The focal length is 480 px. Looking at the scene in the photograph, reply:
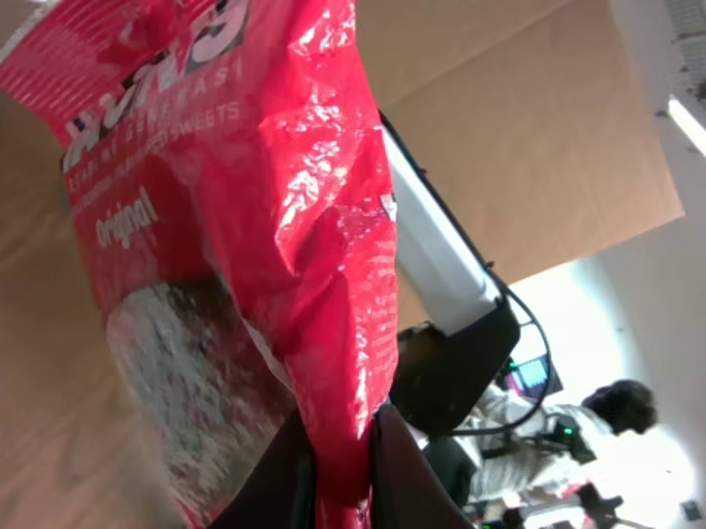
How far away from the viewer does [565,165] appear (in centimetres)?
88.0

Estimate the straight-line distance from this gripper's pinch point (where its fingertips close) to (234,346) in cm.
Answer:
3.4

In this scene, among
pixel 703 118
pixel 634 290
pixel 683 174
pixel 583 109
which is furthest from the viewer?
pixel 634 290

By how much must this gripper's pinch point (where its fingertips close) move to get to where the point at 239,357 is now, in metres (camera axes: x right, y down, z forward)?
(-0.023, -0.011, 0.019)

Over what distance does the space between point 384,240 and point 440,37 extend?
2.881 ft

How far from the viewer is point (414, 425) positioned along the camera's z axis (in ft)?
1.262

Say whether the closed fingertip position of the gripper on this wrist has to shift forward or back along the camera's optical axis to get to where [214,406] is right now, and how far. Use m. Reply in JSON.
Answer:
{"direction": "forward", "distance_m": 0.025}

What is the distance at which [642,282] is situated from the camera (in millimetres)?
3518

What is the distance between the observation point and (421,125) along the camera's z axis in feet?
2.953

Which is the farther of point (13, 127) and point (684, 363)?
point (684, 363)

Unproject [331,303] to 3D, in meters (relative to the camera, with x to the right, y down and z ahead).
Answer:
(-0.004, 0.007, 0.083)

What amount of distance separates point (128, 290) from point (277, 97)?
0.242ft

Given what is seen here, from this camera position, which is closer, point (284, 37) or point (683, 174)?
point (284, 37)

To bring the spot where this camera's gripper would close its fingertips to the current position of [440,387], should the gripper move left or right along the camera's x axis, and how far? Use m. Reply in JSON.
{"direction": "right", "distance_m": 0.073}

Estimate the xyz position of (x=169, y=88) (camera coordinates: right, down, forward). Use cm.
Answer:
(-4.4, -4.2, 11.3)

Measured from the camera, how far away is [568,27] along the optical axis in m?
0.826

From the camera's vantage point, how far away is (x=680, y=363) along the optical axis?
3617 millimetres

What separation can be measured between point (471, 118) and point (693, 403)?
3879 mm

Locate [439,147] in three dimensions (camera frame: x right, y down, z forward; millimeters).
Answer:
(160, -220, 905)

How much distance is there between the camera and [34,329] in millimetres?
492

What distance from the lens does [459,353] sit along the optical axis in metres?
0.372

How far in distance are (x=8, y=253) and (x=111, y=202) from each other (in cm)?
48.3

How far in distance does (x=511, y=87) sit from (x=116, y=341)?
0.876 m

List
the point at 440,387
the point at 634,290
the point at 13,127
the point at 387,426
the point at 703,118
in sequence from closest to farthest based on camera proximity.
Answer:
the point at 387,426 < the point at 440,387 < the point at 13,127 < the point at 703,118 < the point at 634,290

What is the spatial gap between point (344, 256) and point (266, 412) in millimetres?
51

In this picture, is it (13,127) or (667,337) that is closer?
(13,127)

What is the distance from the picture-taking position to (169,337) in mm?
122
